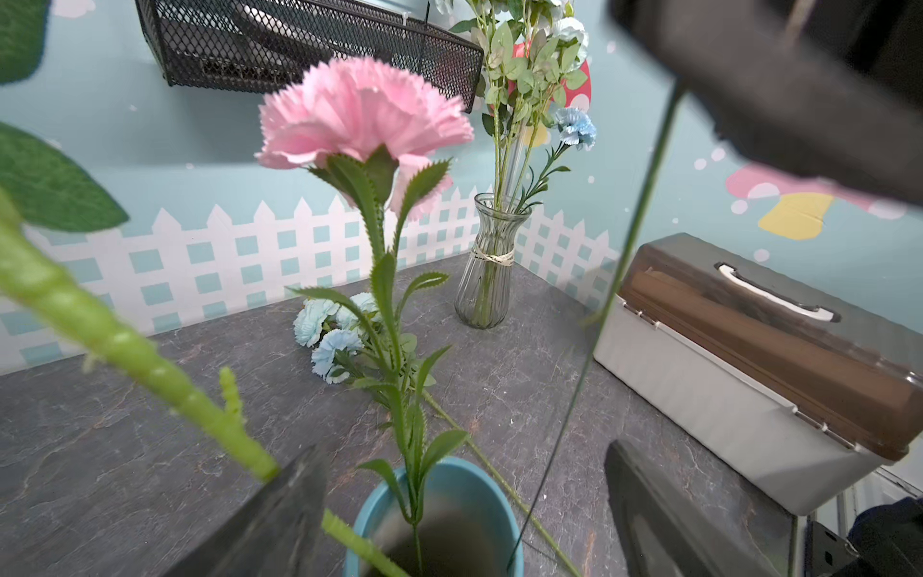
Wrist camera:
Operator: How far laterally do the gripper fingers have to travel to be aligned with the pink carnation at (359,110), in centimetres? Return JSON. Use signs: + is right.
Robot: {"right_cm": -3.1}
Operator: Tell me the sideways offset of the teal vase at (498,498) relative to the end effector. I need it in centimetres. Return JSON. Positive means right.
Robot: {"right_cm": 1.5}
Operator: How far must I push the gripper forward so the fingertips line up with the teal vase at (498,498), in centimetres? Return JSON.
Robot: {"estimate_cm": 2.7}
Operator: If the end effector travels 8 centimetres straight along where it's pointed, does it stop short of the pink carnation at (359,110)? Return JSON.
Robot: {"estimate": false}
